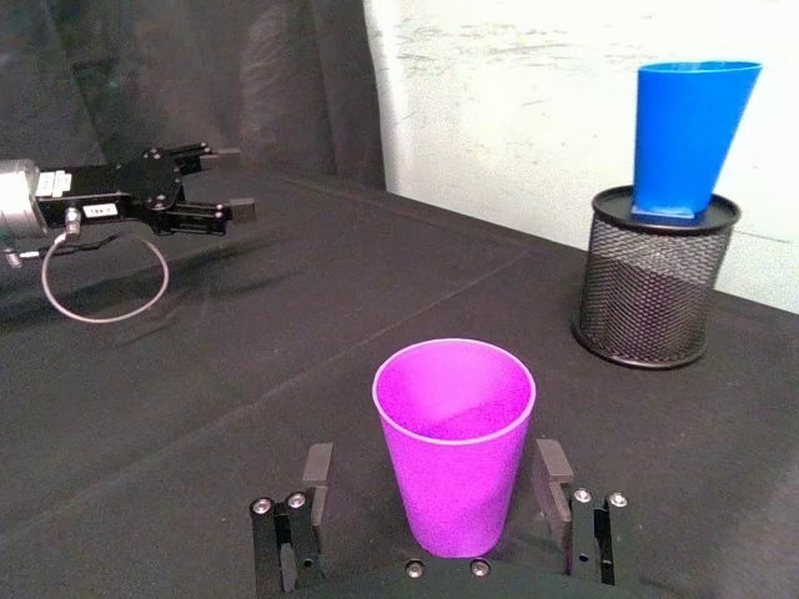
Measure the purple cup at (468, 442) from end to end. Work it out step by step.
Actual size: about 9.2 cm
Endpoints: (439, 340), (496, 541)
Apparent size = sqrt((496 - 439)^2 + (541 - 340)^2) = 209 px
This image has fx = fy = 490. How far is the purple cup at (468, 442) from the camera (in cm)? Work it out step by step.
Depth = focal length * actual size / apparent size = 490 * 9.2 / 209 = 21.6 cm
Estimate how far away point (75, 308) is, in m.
0.445
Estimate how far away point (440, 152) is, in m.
0.981
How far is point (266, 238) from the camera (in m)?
0.567
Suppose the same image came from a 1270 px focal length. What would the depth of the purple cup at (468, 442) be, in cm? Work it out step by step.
Depth = focal length * actual size / apparent size = 1270 * 9.2 / 209 = 55.9 cm
